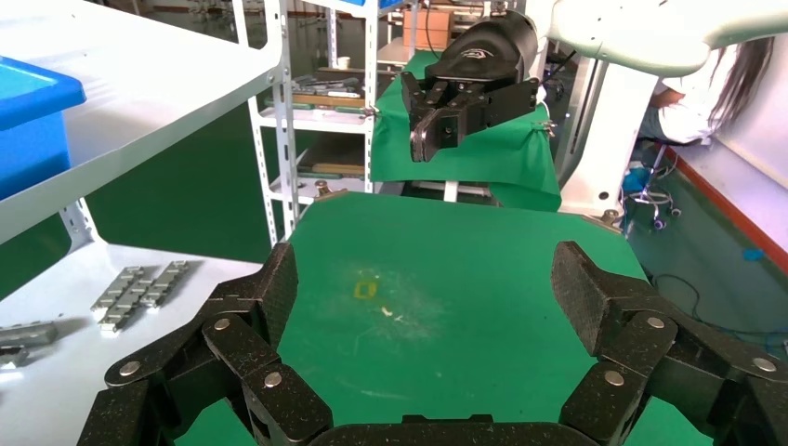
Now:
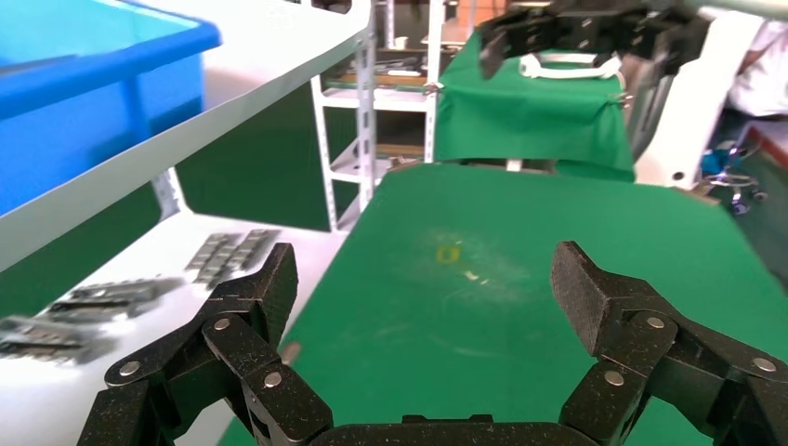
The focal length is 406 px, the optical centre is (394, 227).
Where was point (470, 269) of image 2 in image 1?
[385, 305]
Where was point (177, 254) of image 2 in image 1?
[82, 291]
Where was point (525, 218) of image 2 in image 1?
[444, 250]
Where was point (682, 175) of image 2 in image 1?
[607, 194]
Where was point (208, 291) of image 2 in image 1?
[116, 331]
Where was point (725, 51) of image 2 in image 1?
[637, 84]
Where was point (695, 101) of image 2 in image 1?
[615, 128]
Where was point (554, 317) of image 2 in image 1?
[462, 352]
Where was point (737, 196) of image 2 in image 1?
[656, 213]
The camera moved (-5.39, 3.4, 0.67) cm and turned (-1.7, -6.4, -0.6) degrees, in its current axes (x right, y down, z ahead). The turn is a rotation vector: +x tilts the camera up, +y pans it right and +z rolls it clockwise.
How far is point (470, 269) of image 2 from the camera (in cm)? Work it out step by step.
Same point in image 1: (385, 305)
Lens distortion: small
Without the rotation = (385, 305) rotated by (1.7, 6.4, 0.6) degrees = (430, 293)
Disparity in x = 430 − 470 = -40 px
Pixels from centre = 430 − 394 = 36 px
Depth = (focal length × move right − pixels from centre × move ahead) ÷ disparity = (406 × (-5.39) − 36 × 0.67) ÷ (-40) = (-2188.34 − 24.12) ÷ (-40) = -2212.46 ÷ (-40) = 55.3 cm
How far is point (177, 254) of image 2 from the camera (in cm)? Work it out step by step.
Same point in image 1: (82, 291)
Lens distortion: small
Without the rotation = (82, 291) rotated by (1.7, 6.4, 0.6) degrees = (149, 272)
Disparity in x = 149 − 177 = -28 px
Pixels from centre = 149 − 394 = -245 px
Depth = (focal length × move right − pixels from centre × move ahead) ÷ disparity = (406 × (-5.39) − (-245) × 0.67) ÷ (-28) = (-2188.34 − (-164.15)) ÷ (-28) = -2024.19 ÷ (-28) = 72.3 cm
